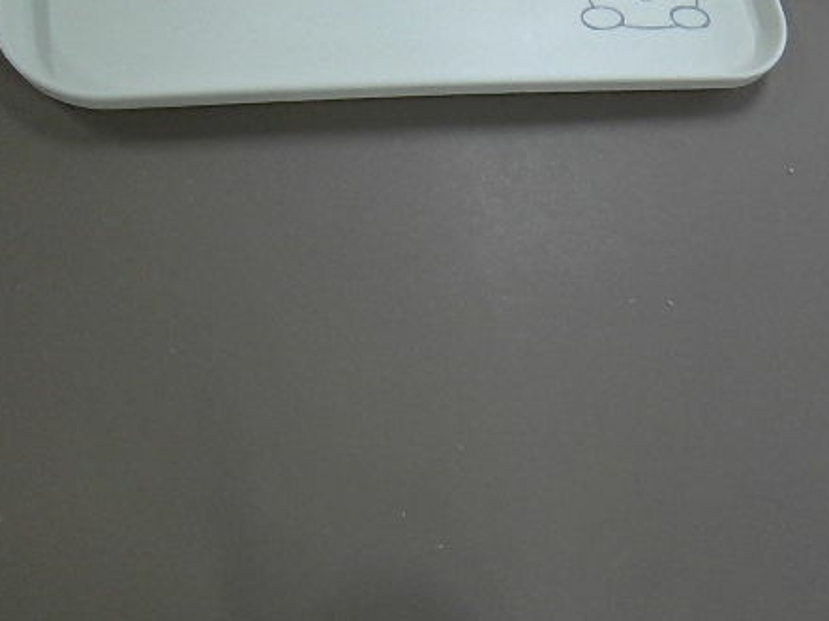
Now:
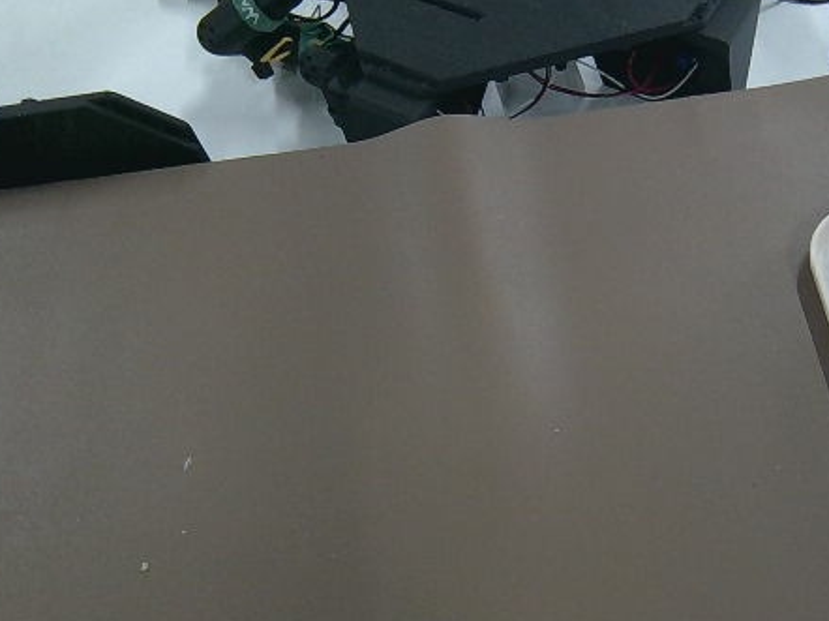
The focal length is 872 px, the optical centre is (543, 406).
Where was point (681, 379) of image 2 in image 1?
out of view
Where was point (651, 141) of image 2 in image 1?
out of view
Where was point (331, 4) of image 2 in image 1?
out of view
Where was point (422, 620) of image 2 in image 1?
out of view
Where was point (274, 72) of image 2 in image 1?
out of view
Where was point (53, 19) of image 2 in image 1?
out of view
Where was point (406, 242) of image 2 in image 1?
out of view
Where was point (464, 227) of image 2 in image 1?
out of view
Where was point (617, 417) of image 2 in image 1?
out of view
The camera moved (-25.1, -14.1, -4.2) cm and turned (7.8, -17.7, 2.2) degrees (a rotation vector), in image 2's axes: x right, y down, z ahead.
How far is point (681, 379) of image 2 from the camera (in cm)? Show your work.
Same point in image 1: out of view, so can't triangulate
Estimated depth ≈ 45.1 cm
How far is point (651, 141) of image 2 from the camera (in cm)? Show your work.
Same point in image 1: out of view, so can't triangulate
Estimated depth ≈ 52.2 cm
